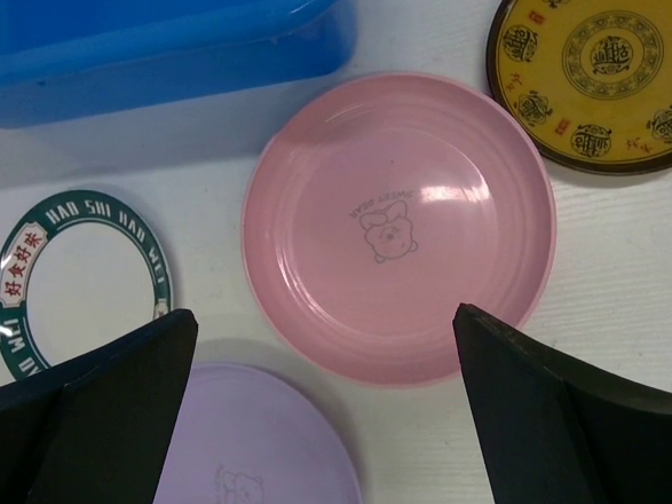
- more remote of the spot at x=505, y=388 and the spot at x=376, y=61: the spot at x=376, y=61
- camera-to-spot at x=398, y=92 distance: 0.302 meters
- camera-to-spot at x=4, y=229 distance: 0.406 meters
